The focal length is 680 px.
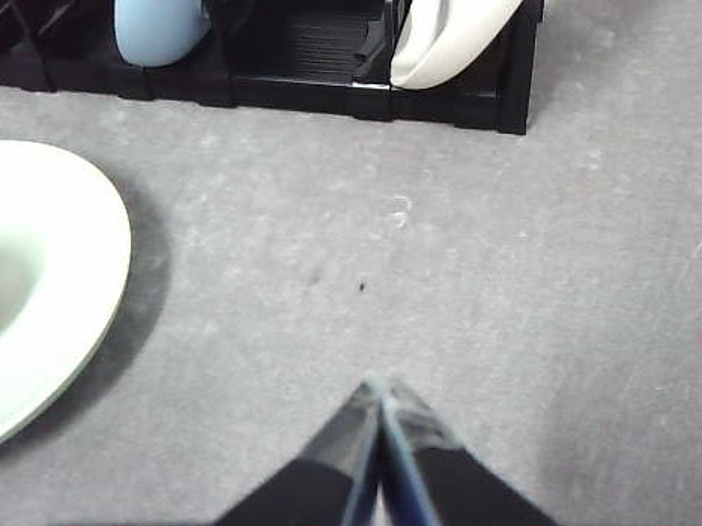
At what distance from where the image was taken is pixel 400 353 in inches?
12.14

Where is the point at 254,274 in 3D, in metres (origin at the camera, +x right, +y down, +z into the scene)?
(-0.049, 0.006, 0.345)

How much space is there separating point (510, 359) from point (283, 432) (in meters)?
0.105

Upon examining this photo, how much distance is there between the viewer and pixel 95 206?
362 mm

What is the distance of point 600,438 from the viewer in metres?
0.273

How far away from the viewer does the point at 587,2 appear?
0.445 m

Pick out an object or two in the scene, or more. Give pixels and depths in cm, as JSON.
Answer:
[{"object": "plate", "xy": [32, 284], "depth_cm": 35.8}]

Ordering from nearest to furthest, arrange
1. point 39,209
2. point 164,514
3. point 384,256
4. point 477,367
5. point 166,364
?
1. point 164,514
2. point 477,367
3. point 166,364
4. point 384,256
5. point 39,209

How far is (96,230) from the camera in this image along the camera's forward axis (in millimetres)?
360

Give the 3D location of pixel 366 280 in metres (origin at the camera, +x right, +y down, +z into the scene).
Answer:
(0.007, 0.009, 0.335)

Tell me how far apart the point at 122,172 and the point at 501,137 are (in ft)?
0.719

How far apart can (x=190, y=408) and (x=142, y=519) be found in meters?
0.049

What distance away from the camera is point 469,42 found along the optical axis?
0.310 m

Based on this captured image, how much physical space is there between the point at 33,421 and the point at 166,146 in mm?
173

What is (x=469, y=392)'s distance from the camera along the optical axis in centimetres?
29.3

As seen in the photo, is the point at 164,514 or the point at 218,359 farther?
the point at 218,359

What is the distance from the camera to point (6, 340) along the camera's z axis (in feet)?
1.110

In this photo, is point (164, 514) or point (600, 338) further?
point (600, 338)
